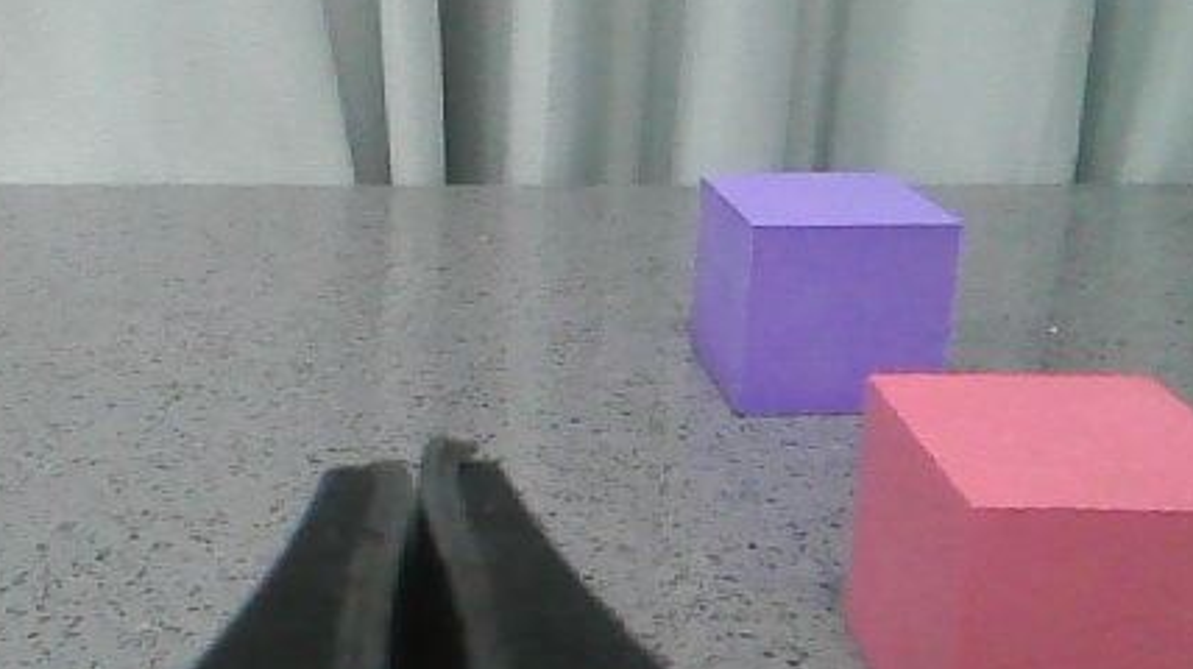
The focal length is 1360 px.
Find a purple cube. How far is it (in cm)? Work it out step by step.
Position in the image: (826, 282)
Edges: (695, 294), (954, 294)
Apparent size = 954 − 695 = 259 px
True size ≈ 8.0 cm
Distance from the camera = focal length × true size ÷ apparent size = 1360 × 8.0 ÷ 259 = 42.0 cm
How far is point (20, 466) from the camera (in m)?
0.38
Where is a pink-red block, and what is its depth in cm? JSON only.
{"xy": [1071, 583], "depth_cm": 24.0}
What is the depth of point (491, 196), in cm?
65.1
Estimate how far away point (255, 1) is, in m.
0.65
